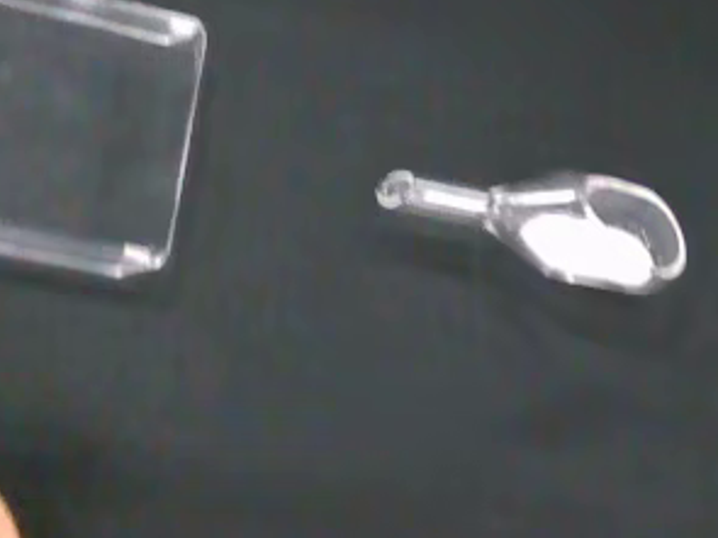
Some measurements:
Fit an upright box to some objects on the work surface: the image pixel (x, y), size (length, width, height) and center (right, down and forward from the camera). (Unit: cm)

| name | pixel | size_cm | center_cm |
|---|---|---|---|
| clear glass scoop | [616, 234] | [10.6, 2.9, 2.2] | [6.0, -1.4, 49.1] |

